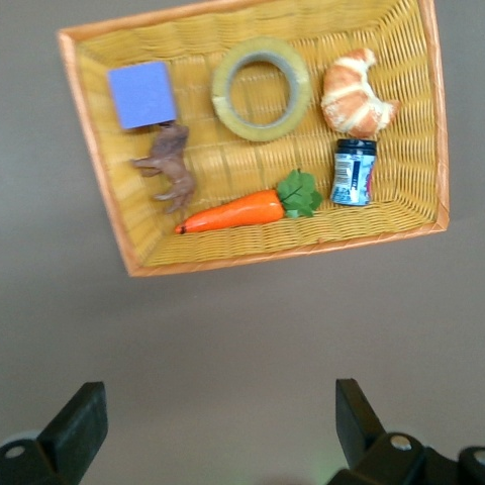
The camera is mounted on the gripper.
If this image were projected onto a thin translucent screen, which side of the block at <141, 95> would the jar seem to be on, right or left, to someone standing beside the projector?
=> Right.
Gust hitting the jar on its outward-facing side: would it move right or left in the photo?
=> Left.
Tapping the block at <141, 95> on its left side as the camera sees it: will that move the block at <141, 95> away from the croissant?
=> No.
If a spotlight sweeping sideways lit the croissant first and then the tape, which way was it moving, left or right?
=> Left.
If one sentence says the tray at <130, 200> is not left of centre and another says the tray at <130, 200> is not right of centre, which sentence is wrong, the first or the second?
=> The first.
